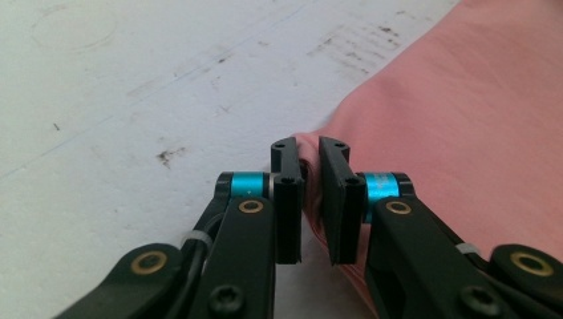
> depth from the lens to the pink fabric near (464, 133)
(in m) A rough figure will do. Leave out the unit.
0.16
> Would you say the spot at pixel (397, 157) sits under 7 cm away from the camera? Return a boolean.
False
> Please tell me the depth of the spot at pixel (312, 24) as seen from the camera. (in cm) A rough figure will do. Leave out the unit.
21
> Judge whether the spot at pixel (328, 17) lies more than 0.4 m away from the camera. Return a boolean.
False
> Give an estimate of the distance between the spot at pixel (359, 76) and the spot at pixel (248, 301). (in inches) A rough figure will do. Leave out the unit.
6
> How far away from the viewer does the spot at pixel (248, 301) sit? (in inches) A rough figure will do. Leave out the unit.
2
